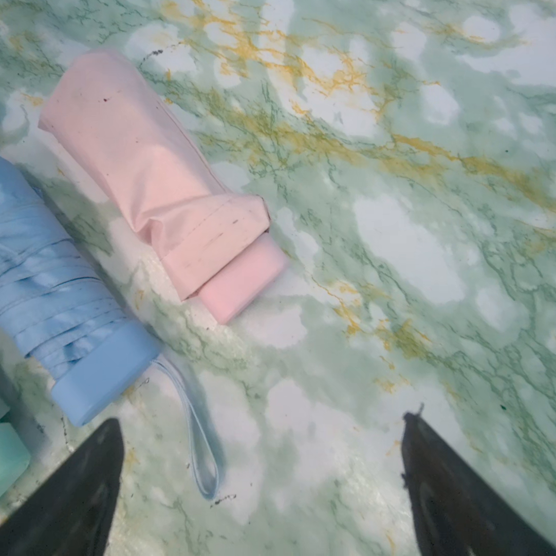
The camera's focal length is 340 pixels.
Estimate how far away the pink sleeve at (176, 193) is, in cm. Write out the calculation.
Actual size ≈ 17.4 cm
Edges: (71, 65), (257, 292)
Size in the image = sqrt((257 - 71)^2 + (292 - 65)^2) = 293 px
Distance from the camera = focal length * actual size / size in the image = 340 * 17.4 / 293 = 20.2 cm
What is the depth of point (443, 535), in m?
0.075
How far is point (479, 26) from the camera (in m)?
0.276
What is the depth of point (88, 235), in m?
0.230
